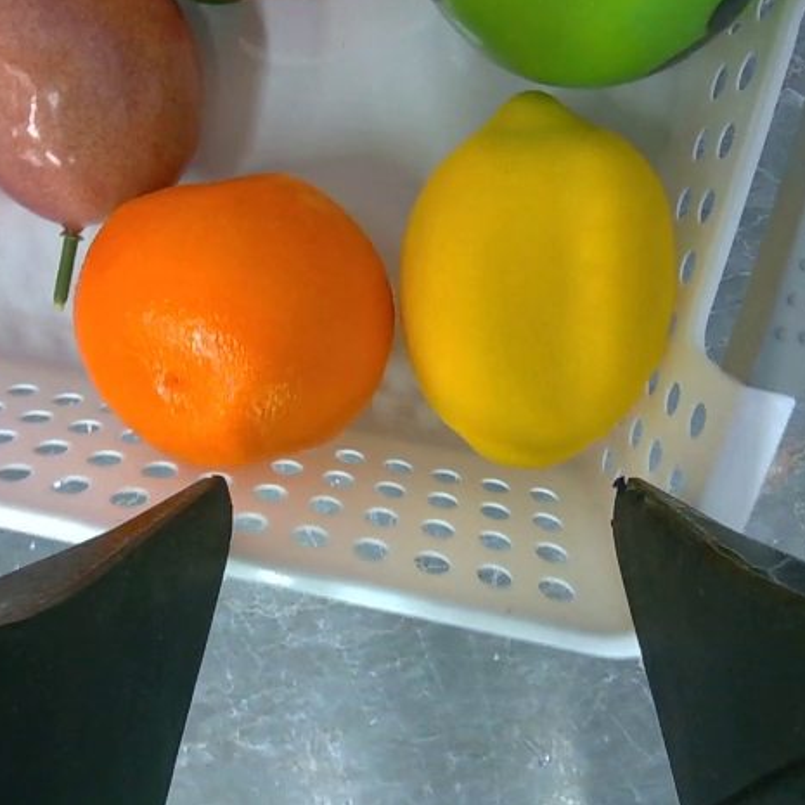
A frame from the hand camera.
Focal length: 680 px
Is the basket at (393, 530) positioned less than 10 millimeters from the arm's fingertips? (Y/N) N
